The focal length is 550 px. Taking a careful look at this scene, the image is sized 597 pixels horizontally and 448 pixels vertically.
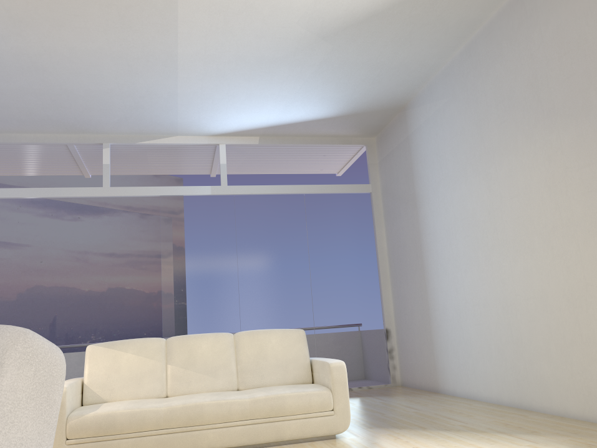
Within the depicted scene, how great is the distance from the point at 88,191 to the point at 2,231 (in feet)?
16.2

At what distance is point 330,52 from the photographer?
222 inches

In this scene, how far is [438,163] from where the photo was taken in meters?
6.30

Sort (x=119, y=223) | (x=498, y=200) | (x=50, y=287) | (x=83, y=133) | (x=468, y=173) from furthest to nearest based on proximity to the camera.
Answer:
1. (x=119, y=223)
2. (x=50, y=287)
3. (x=83, y=133)
4. (x=468, y=173)
5. (x=498, y=200)

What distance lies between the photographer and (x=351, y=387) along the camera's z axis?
746 cm

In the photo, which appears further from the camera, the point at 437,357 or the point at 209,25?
the point at 437,357

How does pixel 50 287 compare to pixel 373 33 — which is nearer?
pixel 373 33

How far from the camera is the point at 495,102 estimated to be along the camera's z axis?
515cm

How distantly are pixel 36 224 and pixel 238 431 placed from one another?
30.2 feet

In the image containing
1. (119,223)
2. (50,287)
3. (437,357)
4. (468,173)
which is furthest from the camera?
(119,223)

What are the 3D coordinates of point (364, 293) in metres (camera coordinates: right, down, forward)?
(0.93, 0.98, 7.77)

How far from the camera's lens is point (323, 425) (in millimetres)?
4171

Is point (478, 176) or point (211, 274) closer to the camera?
point (478, 176)

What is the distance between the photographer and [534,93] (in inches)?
180

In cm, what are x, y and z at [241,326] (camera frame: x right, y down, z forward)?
(-76, 134, 732)

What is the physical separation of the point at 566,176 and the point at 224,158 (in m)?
4.69

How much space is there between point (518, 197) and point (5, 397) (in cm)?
469

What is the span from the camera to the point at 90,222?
1260 cm

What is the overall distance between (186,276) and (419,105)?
146 inches

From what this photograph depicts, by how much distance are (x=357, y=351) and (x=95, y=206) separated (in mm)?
7845

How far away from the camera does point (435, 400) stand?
5.88m

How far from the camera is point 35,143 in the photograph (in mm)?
7266

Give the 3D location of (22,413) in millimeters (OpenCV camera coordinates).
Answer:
(-423, 291, 858)
